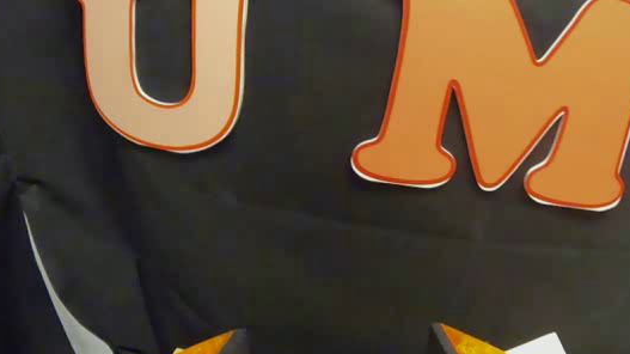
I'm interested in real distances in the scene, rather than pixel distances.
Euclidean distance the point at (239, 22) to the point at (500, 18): 30.0 centimeters
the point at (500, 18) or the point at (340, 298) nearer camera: the point at (500, 18)
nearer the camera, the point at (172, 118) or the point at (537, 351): the point at (537, 351)
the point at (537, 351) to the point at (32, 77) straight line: 78.9 centimeters
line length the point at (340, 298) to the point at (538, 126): 38.6 centimeters
